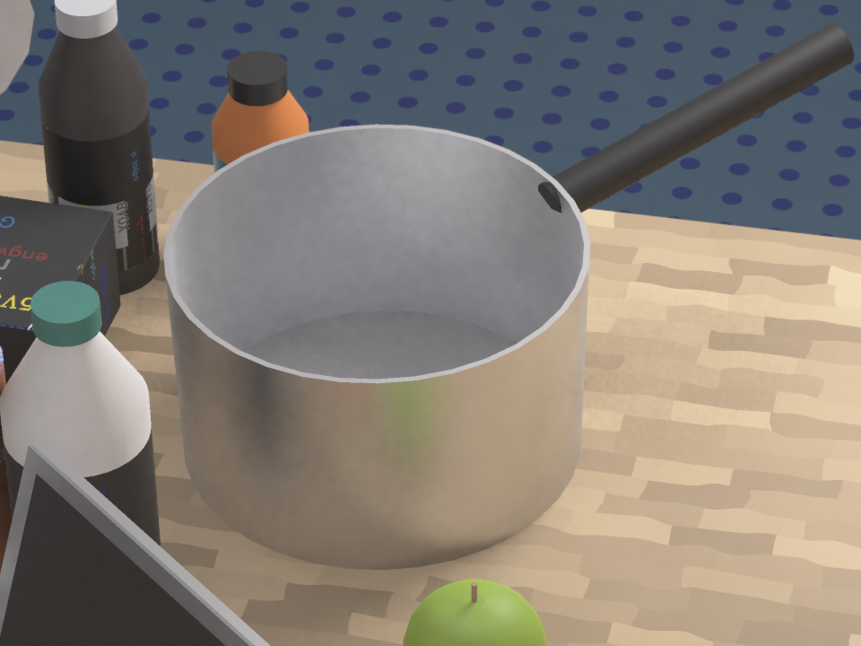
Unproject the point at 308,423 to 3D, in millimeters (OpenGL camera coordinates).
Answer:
(-56, -46, -1751)

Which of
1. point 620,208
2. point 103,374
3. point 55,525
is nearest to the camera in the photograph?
point 55,525

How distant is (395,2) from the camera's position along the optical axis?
3.282 m

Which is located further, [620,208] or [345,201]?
[620,208]

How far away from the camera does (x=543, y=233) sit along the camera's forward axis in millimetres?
1869

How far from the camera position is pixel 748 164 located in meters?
3.091

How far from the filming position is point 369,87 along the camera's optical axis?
3.184 metres

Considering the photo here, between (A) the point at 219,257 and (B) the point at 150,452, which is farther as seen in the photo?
(A) the point at 219,257

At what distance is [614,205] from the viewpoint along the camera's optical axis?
120.13 inches

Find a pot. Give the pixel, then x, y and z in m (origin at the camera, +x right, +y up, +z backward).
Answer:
[400,301], at (-0.015, 0.011, -1.945)

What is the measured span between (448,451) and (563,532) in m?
0.089

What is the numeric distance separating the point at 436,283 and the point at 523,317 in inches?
2.00

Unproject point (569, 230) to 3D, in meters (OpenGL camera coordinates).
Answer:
(0.066, 0.044, -1.839)

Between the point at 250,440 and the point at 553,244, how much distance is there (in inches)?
7.50

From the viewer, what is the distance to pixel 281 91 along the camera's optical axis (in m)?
1.926

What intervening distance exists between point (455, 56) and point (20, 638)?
169.3cm

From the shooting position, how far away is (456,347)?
75.80 inches

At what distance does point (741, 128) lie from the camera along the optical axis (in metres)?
3.130
